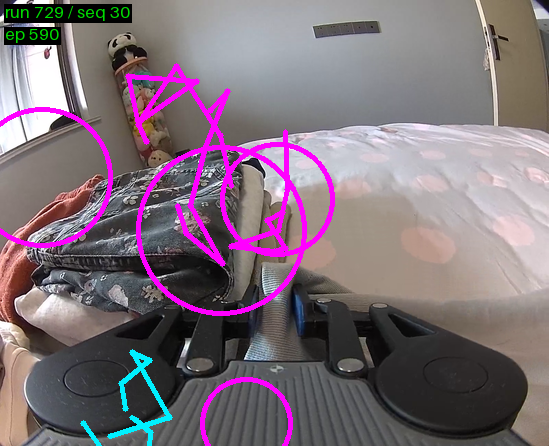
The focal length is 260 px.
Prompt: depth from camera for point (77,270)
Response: approx. 16.4 cm

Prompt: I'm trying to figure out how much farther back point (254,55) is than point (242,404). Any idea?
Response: approx. 131.1 cm

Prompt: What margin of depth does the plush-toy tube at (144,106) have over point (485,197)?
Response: approx. 109.9 cm

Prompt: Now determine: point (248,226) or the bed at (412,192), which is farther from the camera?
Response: the bed at (412,192)

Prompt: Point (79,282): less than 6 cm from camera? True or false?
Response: false

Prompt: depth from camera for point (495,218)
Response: approx. 27.1 cm

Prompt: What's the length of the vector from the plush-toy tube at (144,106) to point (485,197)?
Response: approx. 182.5 cm

